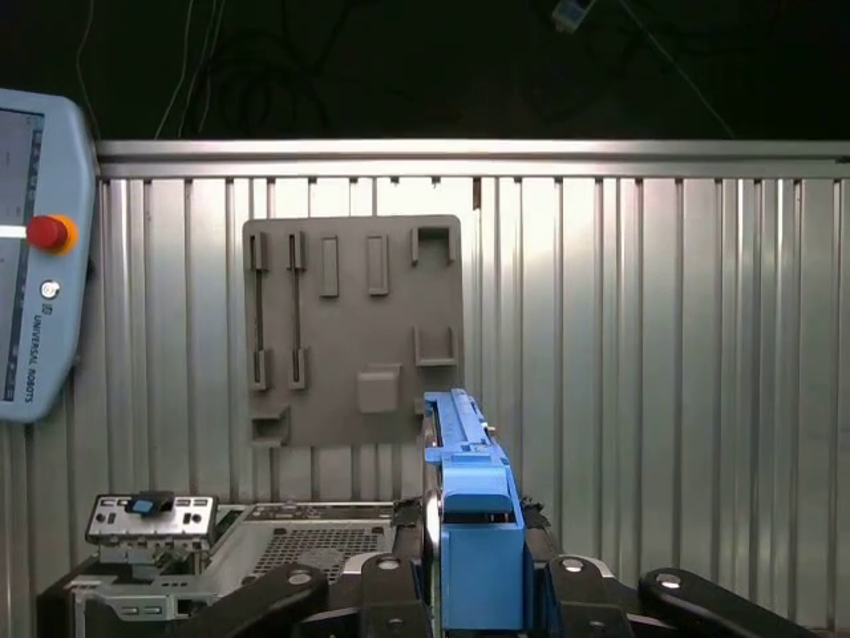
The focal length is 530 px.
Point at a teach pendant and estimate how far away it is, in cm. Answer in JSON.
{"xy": [33, 254], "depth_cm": 46.6}
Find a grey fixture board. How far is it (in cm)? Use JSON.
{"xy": [352, 334], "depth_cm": 50.2}
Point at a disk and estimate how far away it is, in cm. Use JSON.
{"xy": [472, 520], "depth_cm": 13.3}
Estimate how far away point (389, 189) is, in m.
0.510
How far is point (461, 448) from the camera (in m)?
0.167
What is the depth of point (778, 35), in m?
1.351
